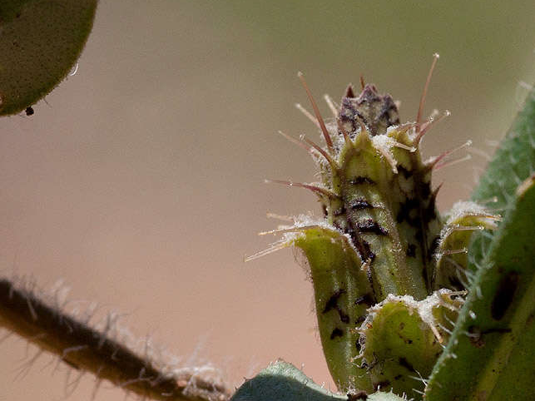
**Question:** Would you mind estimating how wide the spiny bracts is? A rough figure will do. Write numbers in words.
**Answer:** One centimetre

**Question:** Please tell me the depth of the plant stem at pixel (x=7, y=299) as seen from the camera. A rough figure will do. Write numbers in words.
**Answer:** Seven centimetres

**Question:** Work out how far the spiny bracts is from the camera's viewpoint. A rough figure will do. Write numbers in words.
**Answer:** Six centimetres

